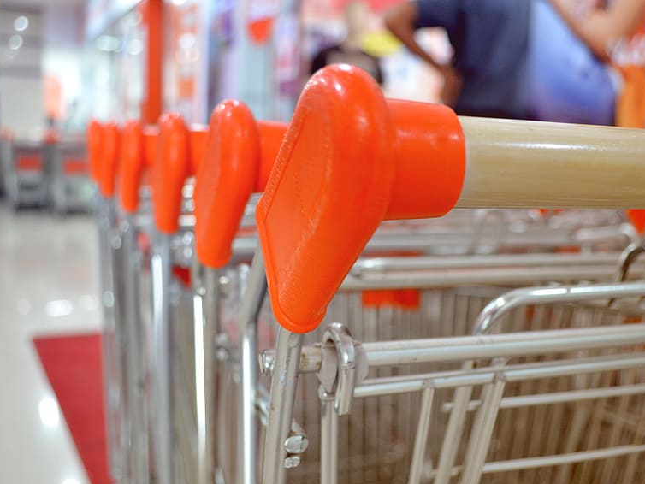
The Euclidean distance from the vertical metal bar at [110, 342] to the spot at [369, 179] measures 0.999 metres.
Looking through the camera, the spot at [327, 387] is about 0.696 metres away.
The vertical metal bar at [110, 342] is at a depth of 1.500 metres.
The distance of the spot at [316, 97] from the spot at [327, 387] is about 0.209 metres.
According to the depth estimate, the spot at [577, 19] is 2.158 metres from the camera.
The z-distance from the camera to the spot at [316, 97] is 0.604 metres.
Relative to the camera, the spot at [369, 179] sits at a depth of 0.591 metres.
